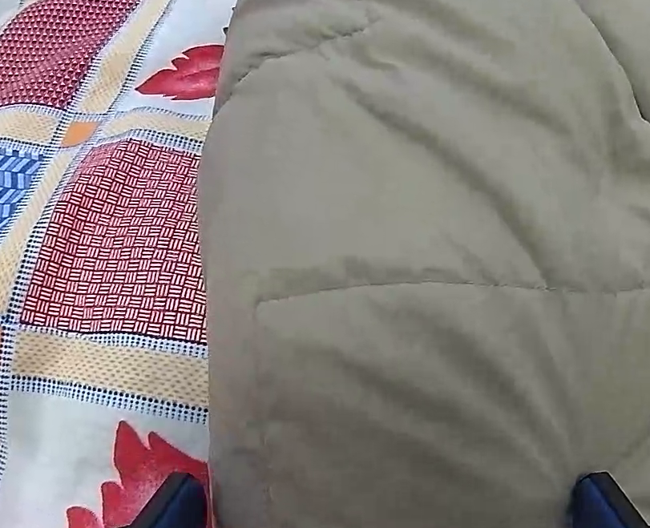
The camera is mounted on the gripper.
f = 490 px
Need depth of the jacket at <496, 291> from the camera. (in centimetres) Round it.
Maybe 9 cm.
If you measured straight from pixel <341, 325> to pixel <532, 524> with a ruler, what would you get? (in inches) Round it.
Roughly 2 in.
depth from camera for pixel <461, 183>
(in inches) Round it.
4 in from the camera.
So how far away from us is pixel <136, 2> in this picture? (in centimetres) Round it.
29 cm from the camera.
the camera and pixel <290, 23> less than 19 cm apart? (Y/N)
Y.
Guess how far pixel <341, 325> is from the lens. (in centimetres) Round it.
That's 9 cm.
